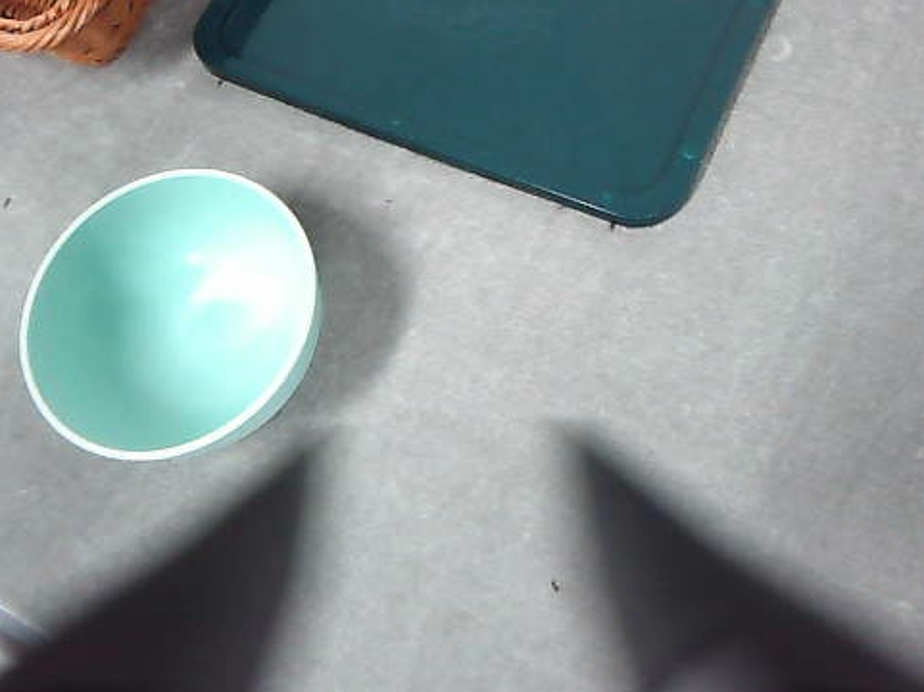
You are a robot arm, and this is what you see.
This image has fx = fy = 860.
Question: Estimate how much forward motion is left before the fingertips come level with the tray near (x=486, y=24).
Answer: ~0.341 m

Question: Find the left/right offset of the tray relative to the tips of the gripper.
Answer: Right: 0.023 m

